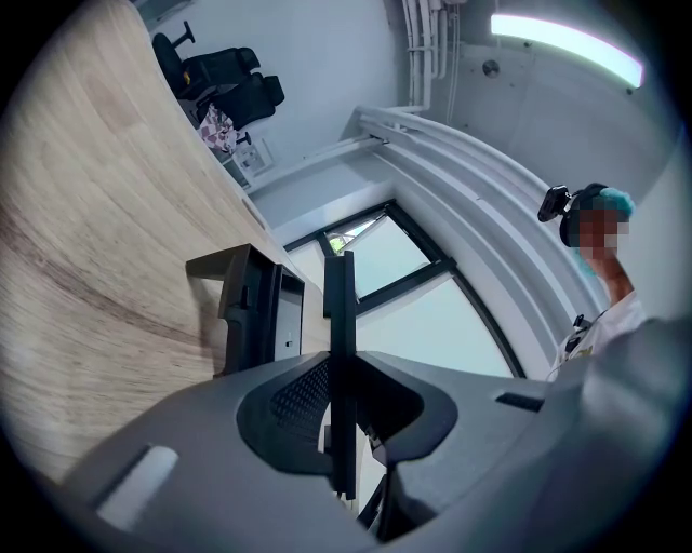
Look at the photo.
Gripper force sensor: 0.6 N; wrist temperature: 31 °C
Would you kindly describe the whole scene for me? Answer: This is a tilted fisheye view from a gripper in a pale-walled room, with a light wood surface and a black plastic object ahead. Black office chairs, a dark-framed window and white pipes are in the background. Someone wearing head-mounted gear is on the right, under a bright ceiling light.
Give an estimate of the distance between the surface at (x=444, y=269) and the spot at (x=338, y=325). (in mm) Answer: Close to 1377 mm.
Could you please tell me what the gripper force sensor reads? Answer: 0.6 N
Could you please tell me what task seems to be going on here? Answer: Handling a black object at a wooden surface
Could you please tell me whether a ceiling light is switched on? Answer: Yes, it is on.
